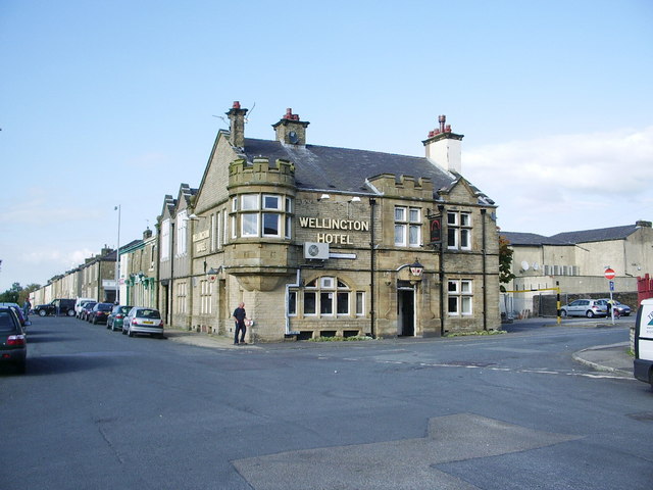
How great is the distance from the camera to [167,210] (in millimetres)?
44750

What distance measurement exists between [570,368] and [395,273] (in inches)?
564

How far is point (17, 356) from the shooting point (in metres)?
15.3

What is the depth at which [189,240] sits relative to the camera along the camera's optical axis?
38.6 meters

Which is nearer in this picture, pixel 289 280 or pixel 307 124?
pixel 289 280

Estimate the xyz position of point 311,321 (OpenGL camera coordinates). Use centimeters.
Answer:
(-69, -353, -2986)

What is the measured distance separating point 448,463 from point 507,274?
4512cm

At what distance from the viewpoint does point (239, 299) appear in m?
29.7

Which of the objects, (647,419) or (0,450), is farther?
(647,419)

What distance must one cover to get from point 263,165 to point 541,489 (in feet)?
76.3

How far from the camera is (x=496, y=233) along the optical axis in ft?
117

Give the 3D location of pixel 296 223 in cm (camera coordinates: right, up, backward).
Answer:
(-139, 101, -2964)

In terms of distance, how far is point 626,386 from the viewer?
14.5m

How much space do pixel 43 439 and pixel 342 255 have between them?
72.8 feet

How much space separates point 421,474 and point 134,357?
1535 cm

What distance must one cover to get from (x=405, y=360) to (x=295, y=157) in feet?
53.3

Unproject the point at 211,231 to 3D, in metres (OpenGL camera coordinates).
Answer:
(-6.18, 0.74, -34.59)

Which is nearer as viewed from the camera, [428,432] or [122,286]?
[428,432]

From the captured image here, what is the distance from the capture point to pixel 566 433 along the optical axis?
30.9ft

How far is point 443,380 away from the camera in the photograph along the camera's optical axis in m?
15.1

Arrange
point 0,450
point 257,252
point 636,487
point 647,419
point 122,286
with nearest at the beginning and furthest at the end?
point 636,487 < point 0,450 < point 647,419 < point 257,252 < point 122,286

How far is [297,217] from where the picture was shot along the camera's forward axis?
29.7 m

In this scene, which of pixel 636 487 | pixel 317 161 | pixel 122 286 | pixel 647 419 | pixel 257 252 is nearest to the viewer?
pixel 636 487
